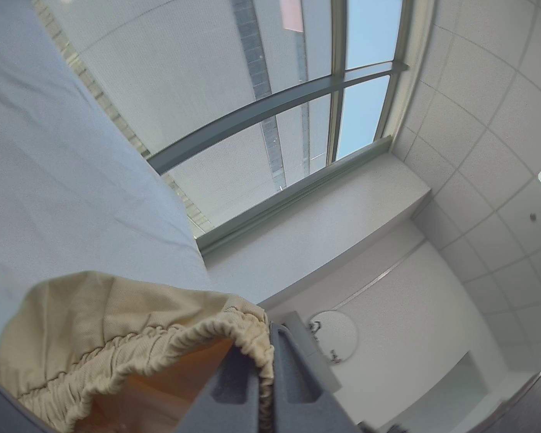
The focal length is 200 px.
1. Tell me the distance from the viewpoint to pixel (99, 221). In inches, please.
About 18.1in
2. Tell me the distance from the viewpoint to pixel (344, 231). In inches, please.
About 80.2in
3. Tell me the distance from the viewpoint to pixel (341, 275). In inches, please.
About 98.1in
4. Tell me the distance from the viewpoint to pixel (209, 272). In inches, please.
About 76.9in
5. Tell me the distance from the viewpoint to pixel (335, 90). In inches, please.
About 58.0in
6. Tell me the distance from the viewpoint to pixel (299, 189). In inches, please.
About 82.1in
